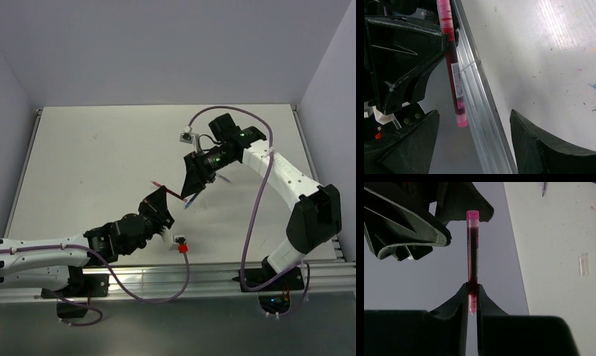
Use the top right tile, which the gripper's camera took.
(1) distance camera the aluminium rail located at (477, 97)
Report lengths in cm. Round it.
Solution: approximately 43 centimeters
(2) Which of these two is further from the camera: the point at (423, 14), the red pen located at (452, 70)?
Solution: the point at (423, 14)
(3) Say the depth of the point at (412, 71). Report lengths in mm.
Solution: approximately 161 millimeters
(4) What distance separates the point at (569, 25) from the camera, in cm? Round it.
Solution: approximately 28 centimeters
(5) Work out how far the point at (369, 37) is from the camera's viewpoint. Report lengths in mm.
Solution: approximately 158 millimeters
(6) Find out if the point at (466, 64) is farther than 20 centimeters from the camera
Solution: yes
